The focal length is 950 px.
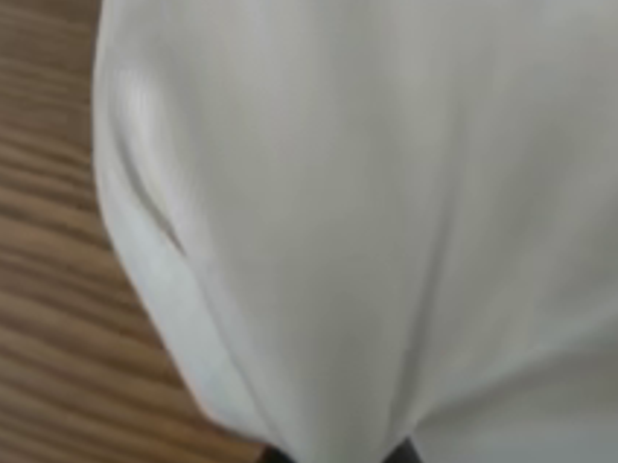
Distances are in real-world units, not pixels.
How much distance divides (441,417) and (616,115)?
0.320 ft

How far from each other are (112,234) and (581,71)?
0.137 metres

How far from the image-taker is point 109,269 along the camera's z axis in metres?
0.259

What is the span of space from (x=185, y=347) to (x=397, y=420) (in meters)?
0.061

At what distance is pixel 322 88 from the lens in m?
0.248

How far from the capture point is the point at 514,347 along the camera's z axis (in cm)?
26.3

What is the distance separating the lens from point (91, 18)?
0.247 m

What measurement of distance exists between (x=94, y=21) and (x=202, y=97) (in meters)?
0.036

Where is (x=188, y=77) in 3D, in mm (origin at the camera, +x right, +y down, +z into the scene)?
(-31, -40, 242)

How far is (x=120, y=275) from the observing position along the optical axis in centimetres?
26.0

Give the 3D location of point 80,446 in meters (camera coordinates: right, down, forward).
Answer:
(-0.062, 0.058, 0.267)

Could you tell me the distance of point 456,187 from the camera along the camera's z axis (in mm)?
257

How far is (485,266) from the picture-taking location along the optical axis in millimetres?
261

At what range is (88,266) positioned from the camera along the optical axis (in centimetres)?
25.8

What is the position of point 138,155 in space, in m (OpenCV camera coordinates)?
(-0.043, -0.020, 0.243)

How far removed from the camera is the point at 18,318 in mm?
258
